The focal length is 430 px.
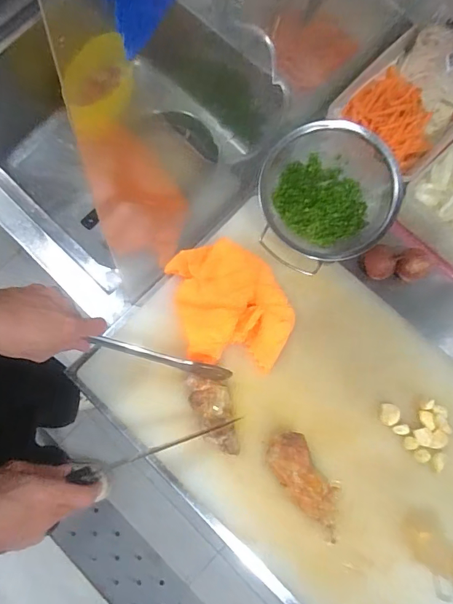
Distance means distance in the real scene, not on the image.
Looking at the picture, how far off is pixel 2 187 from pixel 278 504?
0.711 m

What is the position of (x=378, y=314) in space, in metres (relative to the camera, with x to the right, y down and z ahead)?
(0.216, 0.023, 0.675)

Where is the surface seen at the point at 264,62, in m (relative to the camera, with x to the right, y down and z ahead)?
(0.065, -0.469, 0.907)

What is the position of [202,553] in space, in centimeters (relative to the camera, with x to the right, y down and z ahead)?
(-8.3, 78.4, 130.5)

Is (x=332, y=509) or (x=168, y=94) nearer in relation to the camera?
(x=332, y=509)

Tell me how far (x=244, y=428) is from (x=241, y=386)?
58mm

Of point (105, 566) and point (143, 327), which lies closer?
point (143, 327)

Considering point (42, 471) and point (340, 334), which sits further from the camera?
point (340, 334)

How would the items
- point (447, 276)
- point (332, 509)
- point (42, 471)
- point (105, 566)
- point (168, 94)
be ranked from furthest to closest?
point (105, 566)
point (168, 94)
point (447, 276)
point (332, 509)
point (42, 471)

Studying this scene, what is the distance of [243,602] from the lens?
4.181 feet

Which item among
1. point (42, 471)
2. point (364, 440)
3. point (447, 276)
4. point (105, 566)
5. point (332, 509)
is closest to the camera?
point (42, 471)

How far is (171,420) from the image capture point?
0.604m

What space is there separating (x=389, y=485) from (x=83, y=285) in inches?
22.15

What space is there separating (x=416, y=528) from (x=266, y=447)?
8.48 inches

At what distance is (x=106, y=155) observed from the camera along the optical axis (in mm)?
1043

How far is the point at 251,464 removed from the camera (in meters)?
0.601

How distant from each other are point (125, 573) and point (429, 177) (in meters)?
1.292

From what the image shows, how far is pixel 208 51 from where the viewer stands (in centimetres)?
95.1

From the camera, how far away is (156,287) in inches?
25.90

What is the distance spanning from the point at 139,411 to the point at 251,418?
16.0 cm

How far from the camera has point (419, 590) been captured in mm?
567

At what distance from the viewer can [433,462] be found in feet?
2.045

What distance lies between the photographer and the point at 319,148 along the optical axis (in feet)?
2.245
